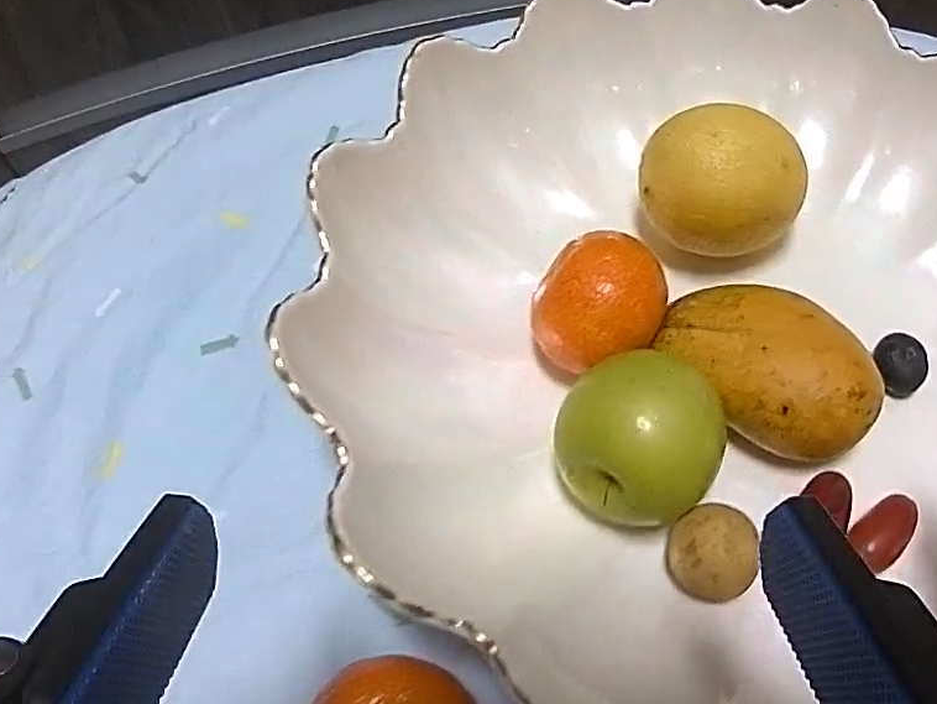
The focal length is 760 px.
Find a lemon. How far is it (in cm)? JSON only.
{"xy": [720, 168], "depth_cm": 23.7}
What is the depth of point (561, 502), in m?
0.226
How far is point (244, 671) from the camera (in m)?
0.204
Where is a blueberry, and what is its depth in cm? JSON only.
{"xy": [905, 364], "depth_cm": 23.0}
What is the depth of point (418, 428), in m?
0.223
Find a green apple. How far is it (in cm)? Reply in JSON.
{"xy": [637, 437], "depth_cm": 19.3}
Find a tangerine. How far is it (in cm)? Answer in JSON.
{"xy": [603, 291], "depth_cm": 22.4}
